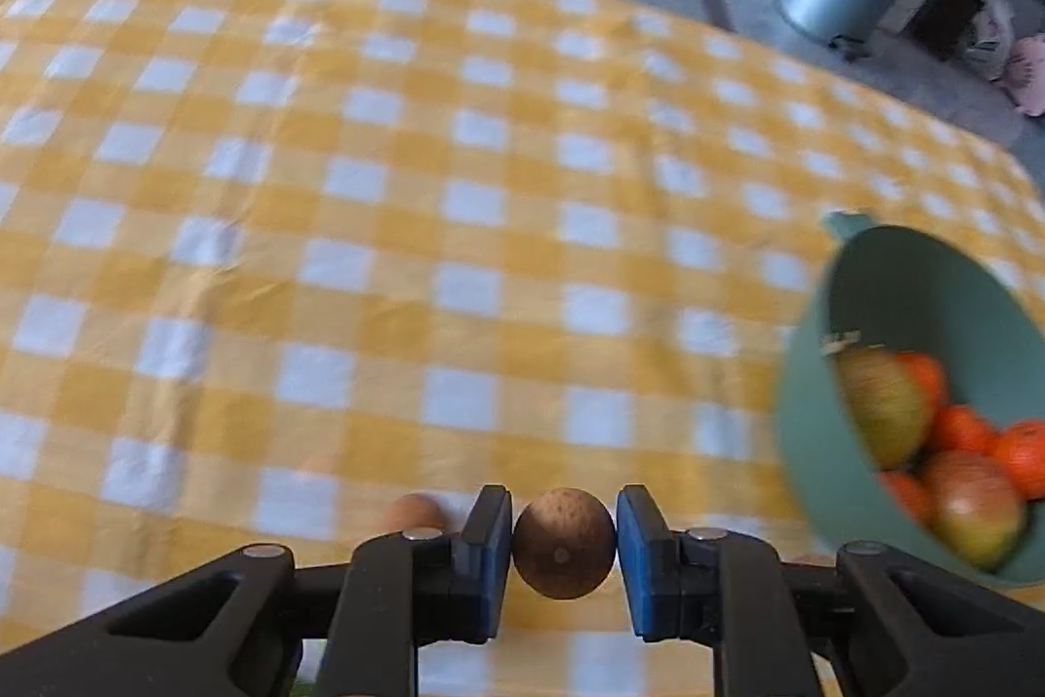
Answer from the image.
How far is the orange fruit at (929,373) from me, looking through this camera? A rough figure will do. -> Around 0.36 metres.
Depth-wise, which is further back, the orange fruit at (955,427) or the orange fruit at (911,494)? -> The orange fruit at (955,427) is the more distant one.
